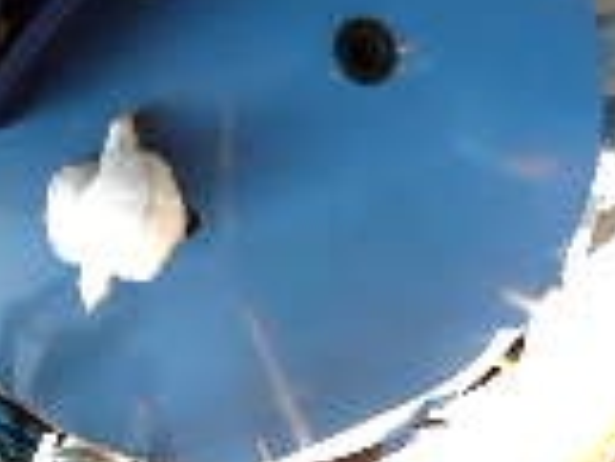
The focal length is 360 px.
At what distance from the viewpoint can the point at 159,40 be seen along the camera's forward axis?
286mm

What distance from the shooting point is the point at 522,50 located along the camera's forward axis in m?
0.425

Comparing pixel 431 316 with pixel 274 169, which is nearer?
pixel 274 169

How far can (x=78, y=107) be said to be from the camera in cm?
27.5

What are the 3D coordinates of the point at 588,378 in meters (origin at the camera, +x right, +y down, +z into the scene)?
(2.444, 1.277, 2.435)

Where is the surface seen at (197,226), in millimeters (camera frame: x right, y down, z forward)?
(-87, -4, 277)

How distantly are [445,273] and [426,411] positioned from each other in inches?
9.47

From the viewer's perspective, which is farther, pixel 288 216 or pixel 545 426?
pixel 545 426

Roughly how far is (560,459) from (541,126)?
4031 mm

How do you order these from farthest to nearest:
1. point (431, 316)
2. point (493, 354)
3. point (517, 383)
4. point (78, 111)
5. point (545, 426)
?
point (545, 426)
point (517, 383)
point (493, 354)
point (431, 316)
point (78, 111)

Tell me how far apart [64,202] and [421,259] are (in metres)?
0.391

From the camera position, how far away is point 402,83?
378 millimetres

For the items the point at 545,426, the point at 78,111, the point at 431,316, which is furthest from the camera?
the point at 545,426

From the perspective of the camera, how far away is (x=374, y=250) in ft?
1.359

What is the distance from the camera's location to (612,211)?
76.45 inches

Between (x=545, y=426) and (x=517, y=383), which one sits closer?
(x=517, y=383)

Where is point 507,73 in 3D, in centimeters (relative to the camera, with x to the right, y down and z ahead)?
(27.2, -21.7, 42.5)

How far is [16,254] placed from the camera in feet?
0.920

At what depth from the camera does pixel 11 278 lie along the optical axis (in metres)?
0.282

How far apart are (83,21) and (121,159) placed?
6.08 inches

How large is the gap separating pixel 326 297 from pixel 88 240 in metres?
0.259

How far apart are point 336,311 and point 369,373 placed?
0.115m

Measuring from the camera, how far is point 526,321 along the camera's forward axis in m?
0.566
